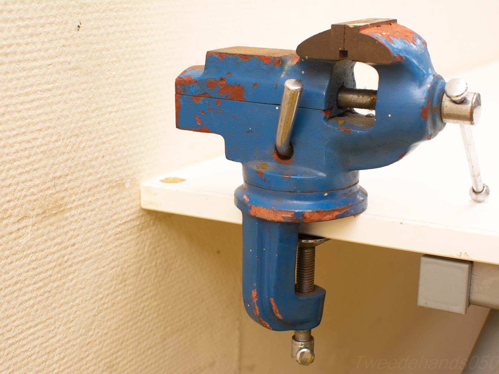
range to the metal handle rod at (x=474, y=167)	501 mm
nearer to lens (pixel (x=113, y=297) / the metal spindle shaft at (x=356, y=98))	the metal spindle shaft at (x=356, y=98)
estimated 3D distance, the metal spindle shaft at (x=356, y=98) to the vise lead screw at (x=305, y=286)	136 mm
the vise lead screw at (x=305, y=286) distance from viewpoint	533 mm
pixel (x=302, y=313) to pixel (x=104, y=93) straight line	198 mm
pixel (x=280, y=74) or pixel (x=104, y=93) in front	pixel (x=280, y=74)
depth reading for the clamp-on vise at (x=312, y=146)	475 mm
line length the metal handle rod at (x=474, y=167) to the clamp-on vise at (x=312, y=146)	106 mm
